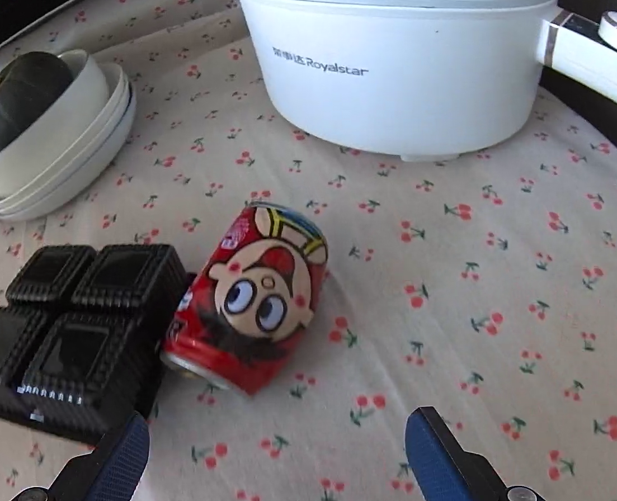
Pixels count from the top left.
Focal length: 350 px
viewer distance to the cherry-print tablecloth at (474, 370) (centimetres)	17
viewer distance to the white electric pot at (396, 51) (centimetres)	19
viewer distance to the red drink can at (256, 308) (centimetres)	16
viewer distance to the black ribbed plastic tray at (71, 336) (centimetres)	15
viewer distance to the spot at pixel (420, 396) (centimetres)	17
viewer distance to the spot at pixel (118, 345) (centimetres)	15
